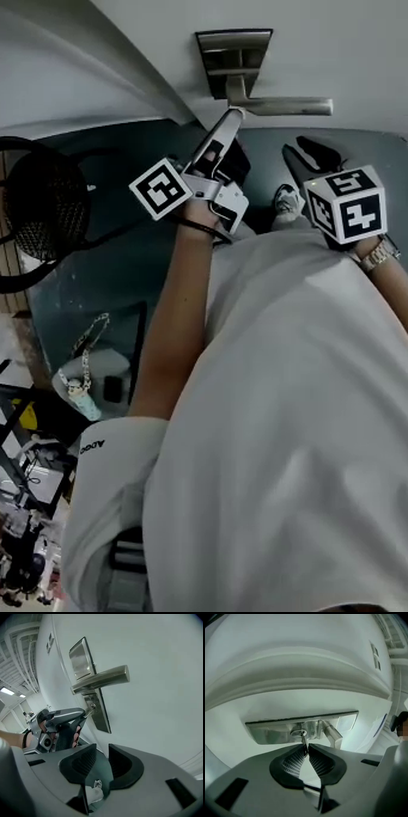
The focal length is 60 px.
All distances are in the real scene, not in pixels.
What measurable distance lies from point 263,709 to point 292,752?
9.6 centimetres

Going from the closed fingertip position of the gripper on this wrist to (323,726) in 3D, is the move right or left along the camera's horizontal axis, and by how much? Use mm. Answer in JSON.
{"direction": "right", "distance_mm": 36}

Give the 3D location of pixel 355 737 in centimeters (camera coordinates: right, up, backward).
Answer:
(26.1, -11.8, -25.9)

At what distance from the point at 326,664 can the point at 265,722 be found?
216 millimetres

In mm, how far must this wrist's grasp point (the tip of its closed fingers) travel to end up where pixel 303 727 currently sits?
35

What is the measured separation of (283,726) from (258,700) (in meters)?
0.073

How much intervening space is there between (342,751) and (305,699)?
0.105 meters

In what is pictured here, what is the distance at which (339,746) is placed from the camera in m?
0.125

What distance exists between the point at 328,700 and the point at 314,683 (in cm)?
5.2

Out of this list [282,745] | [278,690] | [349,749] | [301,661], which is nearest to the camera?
[278,690]

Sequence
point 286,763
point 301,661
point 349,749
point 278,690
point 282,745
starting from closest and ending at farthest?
point 286,763 → point 278,690 → point 301,661 → point 282,745 → point 349,749

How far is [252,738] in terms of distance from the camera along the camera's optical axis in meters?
0.137

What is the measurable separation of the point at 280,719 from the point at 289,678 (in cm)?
9.4

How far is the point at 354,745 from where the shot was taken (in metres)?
0.323

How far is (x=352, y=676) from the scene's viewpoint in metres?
0.167

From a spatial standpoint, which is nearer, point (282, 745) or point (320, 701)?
point (320, 701)

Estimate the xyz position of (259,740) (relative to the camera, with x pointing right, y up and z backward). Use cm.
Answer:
(-12.6, -6.9, -12.9)

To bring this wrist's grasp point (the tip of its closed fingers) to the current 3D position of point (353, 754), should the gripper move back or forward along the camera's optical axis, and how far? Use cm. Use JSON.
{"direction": "back", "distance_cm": 5.9}

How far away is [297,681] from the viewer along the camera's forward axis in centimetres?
12.3

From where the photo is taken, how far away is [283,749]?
0.257 feet

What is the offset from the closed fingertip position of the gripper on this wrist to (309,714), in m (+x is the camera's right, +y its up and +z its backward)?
(0.001, 0.053, -0.019)

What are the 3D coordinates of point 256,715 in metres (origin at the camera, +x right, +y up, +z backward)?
(-0.106, -0.001, -0.105)

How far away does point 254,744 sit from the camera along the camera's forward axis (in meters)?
0.147

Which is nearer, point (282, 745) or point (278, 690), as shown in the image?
point (278, 690)

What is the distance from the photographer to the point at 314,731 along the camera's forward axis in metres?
0.147

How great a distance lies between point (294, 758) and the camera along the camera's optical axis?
77 millimetres

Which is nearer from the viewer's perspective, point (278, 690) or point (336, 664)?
point (278, 690)
